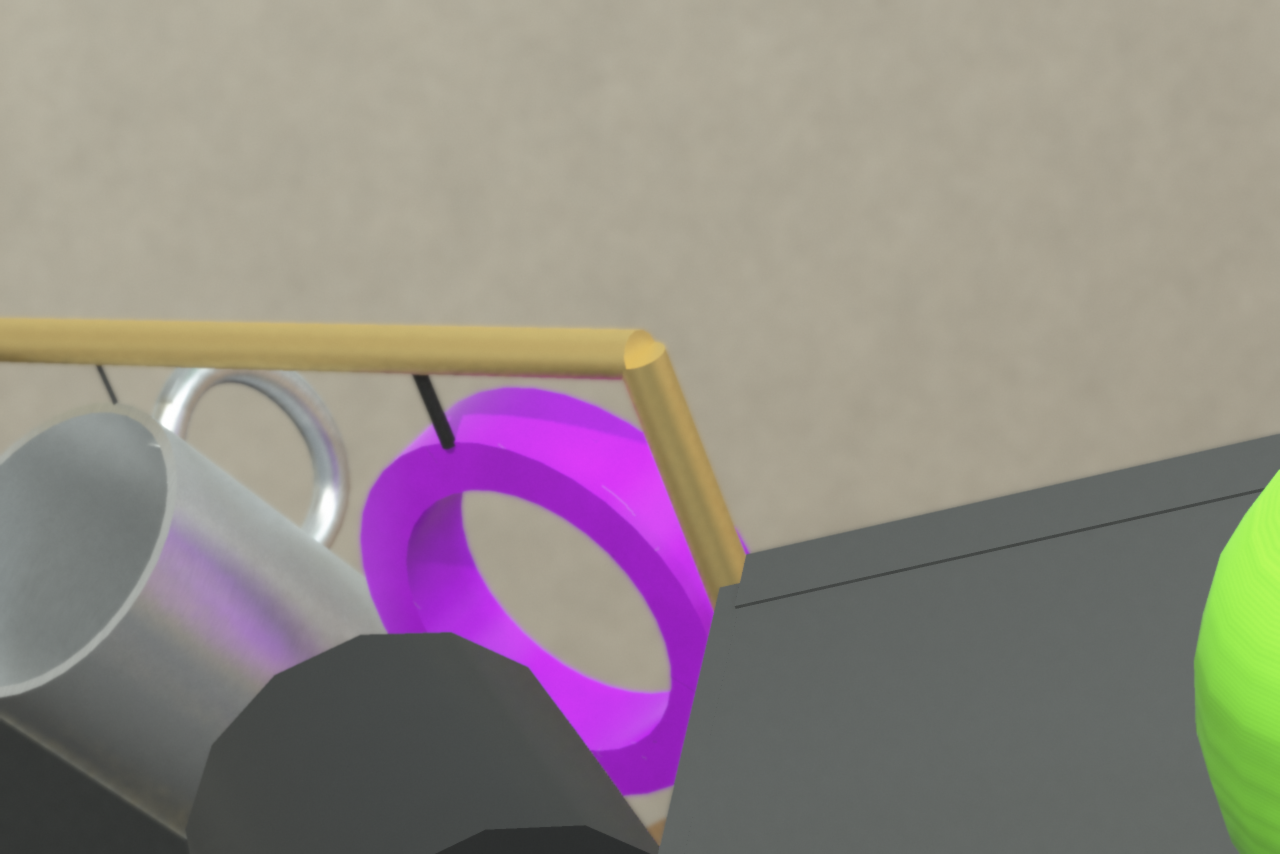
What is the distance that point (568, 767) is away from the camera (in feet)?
2.340

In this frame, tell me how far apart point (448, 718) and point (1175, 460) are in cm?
17.4

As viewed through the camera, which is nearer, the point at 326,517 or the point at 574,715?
the point at 574,715

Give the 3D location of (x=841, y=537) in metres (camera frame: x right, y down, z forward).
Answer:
(0.030, 0.017, 0.610)

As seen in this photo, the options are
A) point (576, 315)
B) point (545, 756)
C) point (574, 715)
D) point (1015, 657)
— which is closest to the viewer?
point (1015, 657)

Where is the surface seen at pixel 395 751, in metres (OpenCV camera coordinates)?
(-0.043, 0.057, 0.711)

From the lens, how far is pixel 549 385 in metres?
3.132

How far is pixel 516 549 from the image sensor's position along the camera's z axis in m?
3.166

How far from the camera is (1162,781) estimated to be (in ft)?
1.727

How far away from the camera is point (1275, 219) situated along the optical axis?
332.6cm

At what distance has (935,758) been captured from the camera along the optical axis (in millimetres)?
550

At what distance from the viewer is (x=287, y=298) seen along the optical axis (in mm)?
3030

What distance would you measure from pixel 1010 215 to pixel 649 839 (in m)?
2.564

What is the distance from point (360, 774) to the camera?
70.8cm

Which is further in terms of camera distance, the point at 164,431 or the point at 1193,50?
the point at 1193,50

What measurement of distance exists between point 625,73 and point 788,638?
2.500 metres

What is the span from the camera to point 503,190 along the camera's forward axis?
3067 millimetres

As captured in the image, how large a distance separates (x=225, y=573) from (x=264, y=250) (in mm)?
2026

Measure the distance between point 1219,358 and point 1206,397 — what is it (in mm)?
34

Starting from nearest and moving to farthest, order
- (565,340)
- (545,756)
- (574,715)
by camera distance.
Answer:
(545,756)
(565,340)
(574,715)

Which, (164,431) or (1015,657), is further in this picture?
(164,431)

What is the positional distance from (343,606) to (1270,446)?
479 millimetres

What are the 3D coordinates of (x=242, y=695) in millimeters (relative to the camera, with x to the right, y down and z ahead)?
(-98, 67, 1009)
